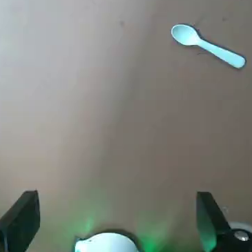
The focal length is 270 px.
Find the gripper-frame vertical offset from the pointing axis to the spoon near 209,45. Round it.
up 0.12 meters
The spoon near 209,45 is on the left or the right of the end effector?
right
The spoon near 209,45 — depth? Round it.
about 0.50 meters
